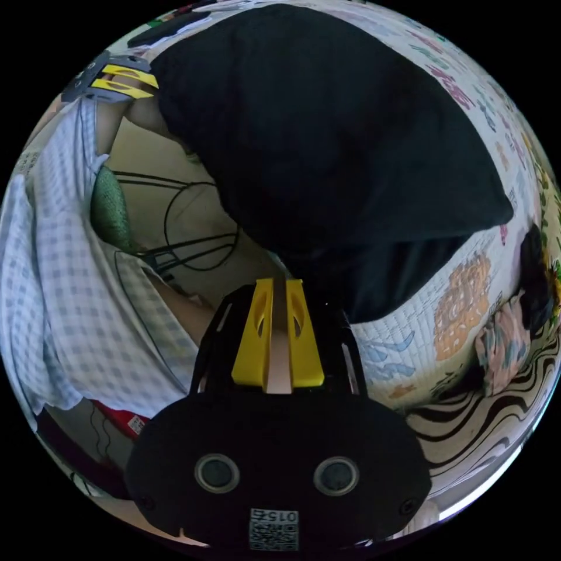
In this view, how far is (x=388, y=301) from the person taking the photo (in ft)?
0.512

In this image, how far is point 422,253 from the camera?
0.132 m

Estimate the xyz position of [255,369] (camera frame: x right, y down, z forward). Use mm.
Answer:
(-11, 34, 62)

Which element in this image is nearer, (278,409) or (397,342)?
(278,409)

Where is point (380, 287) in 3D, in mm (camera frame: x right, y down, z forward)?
(103, 1, 153)

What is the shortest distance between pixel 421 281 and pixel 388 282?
0.043 m

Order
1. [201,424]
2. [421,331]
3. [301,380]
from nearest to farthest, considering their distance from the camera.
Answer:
[201,424] → [301,380] → [421,331]

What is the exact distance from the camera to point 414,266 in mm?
138

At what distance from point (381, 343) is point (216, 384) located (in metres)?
0.200

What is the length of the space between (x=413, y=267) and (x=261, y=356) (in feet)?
0.561

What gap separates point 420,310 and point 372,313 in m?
0.068

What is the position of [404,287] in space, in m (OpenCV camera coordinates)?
(0.132, 0.002, 0.147)

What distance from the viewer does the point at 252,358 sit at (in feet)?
0.218

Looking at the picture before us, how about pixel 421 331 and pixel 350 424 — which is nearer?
pixel 350 424

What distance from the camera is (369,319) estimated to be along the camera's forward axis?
0.171 m

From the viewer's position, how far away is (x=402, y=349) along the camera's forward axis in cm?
17.6

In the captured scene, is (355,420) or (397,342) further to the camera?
(397,342)

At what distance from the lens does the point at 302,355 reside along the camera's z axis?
0.069 metres

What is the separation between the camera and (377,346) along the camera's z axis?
0.183 metres

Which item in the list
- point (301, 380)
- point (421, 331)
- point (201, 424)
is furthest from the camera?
point (421, 331)

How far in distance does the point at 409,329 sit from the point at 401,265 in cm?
9.0

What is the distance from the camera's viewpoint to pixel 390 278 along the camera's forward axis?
147 millimetres

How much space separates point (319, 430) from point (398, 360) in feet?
0.737
